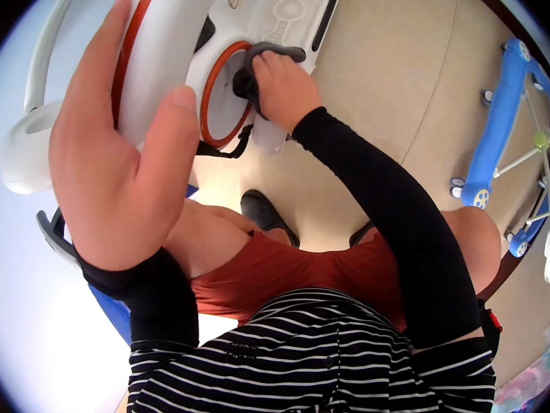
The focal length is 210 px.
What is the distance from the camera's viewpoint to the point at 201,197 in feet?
2.412

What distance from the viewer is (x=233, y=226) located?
1.205 feet

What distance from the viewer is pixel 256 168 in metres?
0.641

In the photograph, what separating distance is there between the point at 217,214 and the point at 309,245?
42.0 cm

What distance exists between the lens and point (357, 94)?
1.567 feet

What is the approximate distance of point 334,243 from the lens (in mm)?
684

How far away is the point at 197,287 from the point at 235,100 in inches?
13.97

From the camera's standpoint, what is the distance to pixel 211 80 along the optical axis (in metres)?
0.228

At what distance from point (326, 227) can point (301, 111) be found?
455 mm

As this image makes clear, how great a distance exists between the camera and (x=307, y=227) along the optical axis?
68.4cm

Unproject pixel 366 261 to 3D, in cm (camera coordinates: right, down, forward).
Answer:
(17.9, 10.6, 37.7)

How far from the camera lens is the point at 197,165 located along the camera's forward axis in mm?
696

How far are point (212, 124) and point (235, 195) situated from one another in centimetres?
32.5

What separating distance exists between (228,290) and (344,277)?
0.237m

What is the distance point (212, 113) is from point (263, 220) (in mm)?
356

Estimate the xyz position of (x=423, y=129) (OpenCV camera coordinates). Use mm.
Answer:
(413, -220, 455)

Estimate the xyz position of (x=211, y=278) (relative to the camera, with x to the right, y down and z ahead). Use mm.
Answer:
(-104, 118, 321)

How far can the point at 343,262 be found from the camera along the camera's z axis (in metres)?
0.439
